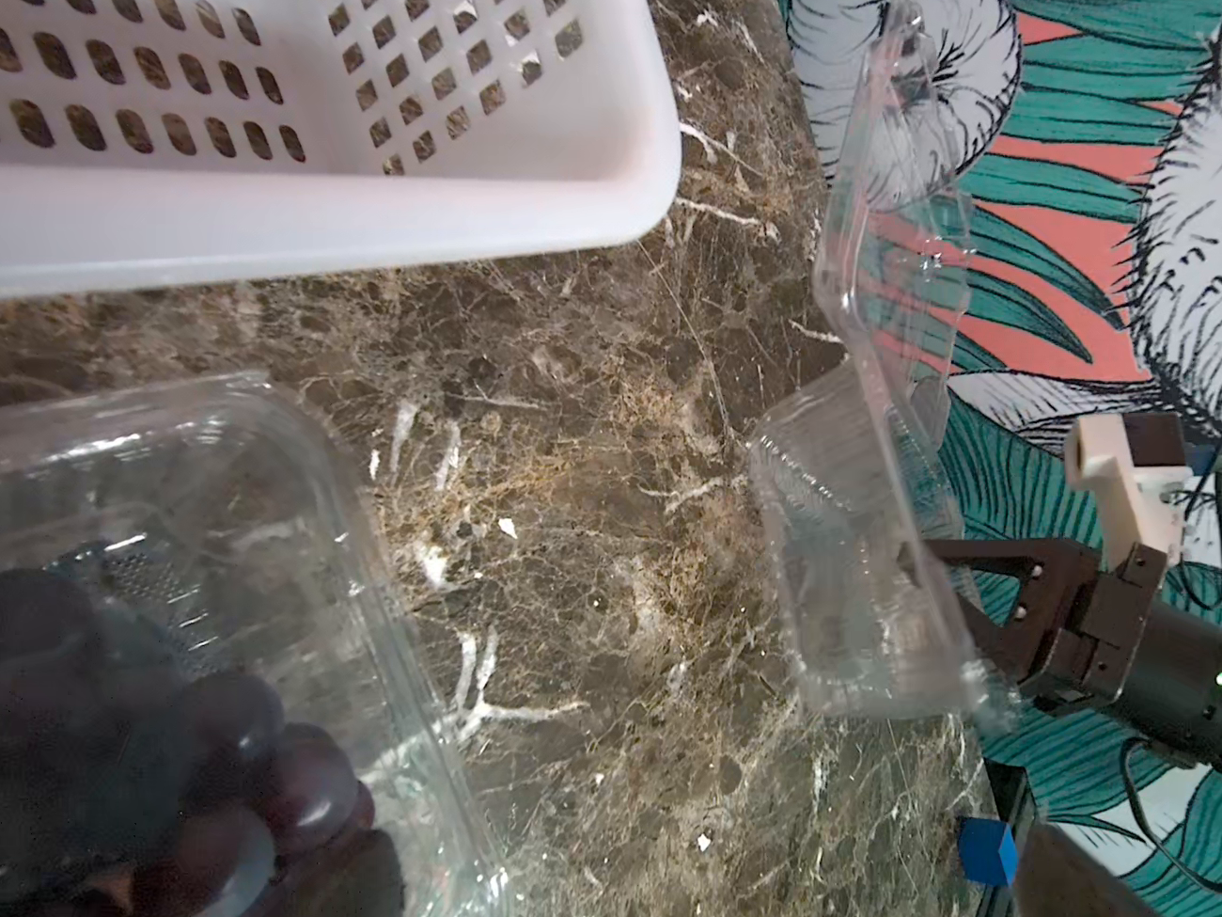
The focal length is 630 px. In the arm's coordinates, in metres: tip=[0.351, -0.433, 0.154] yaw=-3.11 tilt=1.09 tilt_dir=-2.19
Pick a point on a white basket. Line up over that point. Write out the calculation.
White basket: pixel (88, 120)
Where the gripper would land: (343, 797)
Error right in the image ≈ -0.087 m
Error up in the image ≈ 0.152 m
Image right, in the arm's axes = (cos(yaw), sin(yaw)) = (cos(-3.11), sin(-3.11)) = (-1.000, -0.032)
Image up, in the arm's axes = (-sin(yaw), cos(yaw)) = (0.032, -1.000)
Move = error right · image right + error up · image up = -0.087 · (-1.000, -0.032) + 0.152 · (0.032, -1.000) = (0.092, -0.149) m
Target = tip + move = (0.351, -0.433) + (0.092, -0.149) = (0.443, -0.582) m
Length of the move = √(0.092² + (-0.149)²) = 0.175 m
Lined up before the move (within 0.02 m)? 0.175 ≥ 0.02, so no
